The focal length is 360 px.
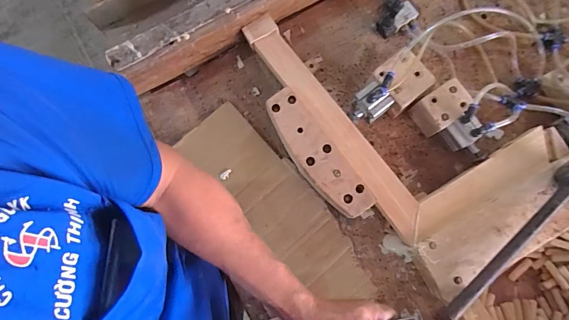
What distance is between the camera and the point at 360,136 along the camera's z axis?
24.31 inches

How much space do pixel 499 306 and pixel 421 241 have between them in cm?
19.5

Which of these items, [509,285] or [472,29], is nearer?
[509,285]

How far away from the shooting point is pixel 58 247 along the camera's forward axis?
0.224 metres

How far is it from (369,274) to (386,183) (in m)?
0.166

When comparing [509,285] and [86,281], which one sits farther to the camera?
[509,285]

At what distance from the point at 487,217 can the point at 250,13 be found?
52.6 cm

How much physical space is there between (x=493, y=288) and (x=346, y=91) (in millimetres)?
433

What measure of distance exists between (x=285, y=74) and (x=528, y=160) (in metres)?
0.443

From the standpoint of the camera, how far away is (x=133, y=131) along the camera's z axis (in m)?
0.351

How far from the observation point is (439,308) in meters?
0.618

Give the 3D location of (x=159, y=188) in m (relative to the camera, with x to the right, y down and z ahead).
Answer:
(-0.131, 0.030, 0.375)

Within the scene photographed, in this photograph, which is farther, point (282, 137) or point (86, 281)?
point (282, 137)

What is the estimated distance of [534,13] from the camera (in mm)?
697

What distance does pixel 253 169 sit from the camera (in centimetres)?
66.1

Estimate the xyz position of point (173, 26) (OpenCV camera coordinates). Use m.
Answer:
(-0.189, -0.227, 0.608)

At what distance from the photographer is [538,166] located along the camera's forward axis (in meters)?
0.605

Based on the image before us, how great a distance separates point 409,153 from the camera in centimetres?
66.3

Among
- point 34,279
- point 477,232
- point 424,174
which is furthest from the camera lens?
point 424,174

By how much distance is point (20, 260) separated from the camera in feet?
0.660

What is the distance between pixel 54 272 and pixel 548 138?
74.1cm

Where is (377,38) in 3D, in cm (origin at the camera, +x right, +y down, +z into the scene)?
(18.0, -23.5, 69.0)

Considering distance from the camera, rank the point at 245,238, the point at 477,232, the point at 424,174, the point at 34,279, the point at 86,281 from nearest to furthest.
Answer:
the point at 34,279 < the point at 86,281 < the point at 245,238 < the point at 477,232 < the point at 424,174
